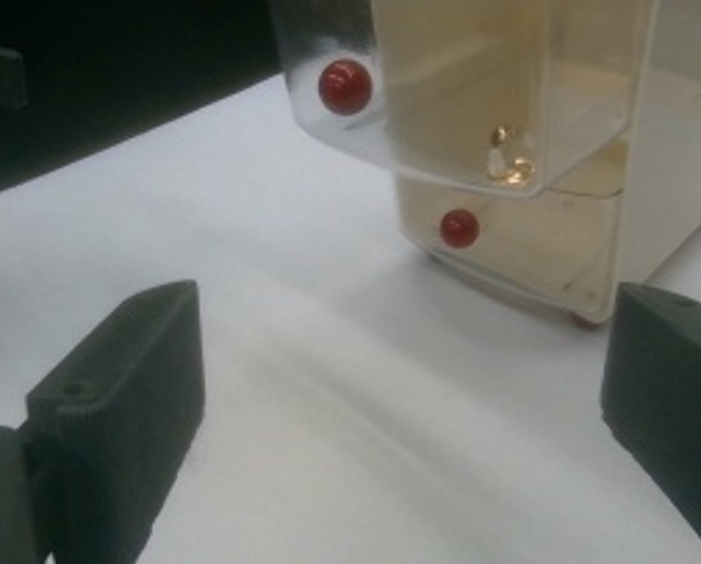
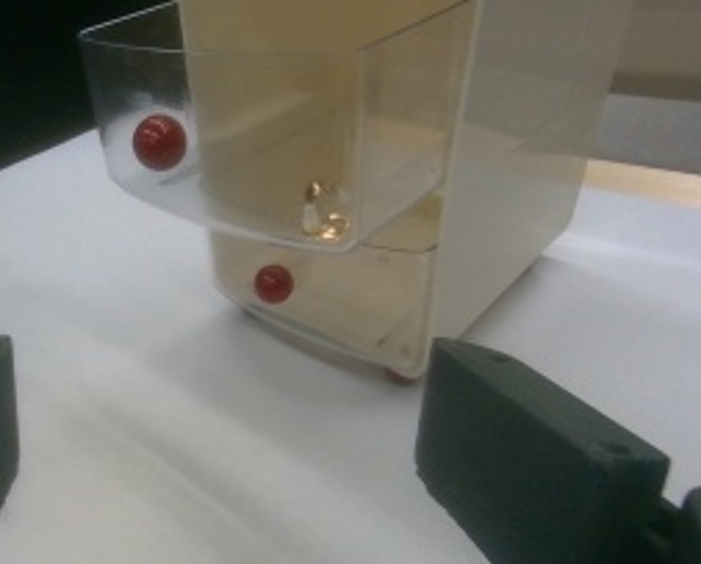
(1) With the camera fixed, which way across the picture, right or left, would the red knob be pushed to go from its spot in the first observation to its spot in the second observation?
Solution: Left
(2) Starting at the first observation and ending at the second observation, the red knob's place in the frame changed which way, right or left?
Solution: Left
